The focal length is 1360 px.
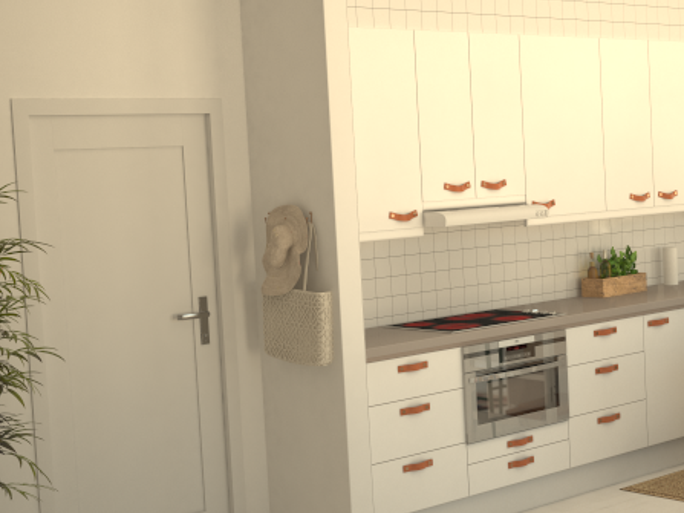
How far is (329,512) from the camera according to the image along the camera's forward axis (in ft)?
19.3

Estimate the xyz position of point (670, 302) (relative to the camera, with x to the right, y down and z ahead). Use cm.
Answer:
(174, 24, 706)

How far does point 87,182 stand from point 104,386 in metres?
0.85

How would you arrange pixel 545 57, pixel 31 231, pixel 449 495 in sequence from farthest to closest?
pixel 545 57 > pixel 449 495 > pixel 31 231

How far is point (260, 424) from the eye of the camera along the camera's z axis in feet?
20.4

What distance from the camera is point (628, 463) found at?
7.00 m

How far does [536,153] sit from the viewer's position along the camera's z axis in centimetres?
678

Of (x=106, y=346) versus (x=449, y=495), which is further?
(x=449, y=495)

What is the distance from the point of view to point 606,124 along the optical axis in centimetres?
710

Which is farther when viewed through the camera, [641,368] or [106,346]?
[641,368]

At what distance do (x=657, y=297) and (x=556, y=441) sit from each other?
1094 millimetres

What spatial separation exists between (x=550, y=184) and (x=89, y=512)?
2755 mm

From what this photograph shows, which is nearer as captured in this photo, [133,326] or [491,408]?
[133,326]

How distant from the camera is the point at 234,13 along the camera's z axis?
20.0 feet

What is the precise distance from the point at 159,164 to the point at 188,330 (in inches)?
28.6

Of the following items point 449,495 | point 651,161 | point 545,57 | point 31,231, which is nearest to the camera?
point 31,231

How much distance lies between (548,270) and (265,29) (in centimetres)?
226

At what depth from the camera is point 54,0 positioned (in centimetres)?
558

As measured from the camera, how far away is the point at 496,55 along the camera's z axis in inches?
260

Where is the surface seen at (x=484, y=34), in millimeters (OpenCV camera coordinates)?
(690, -1077, 6548)

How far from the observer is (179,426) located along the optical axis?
19.7 feet

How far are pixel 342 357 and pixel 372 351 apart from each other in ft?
0.59

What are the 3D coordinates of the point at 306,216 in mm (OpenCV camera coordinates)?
(-146, -169, 5832)
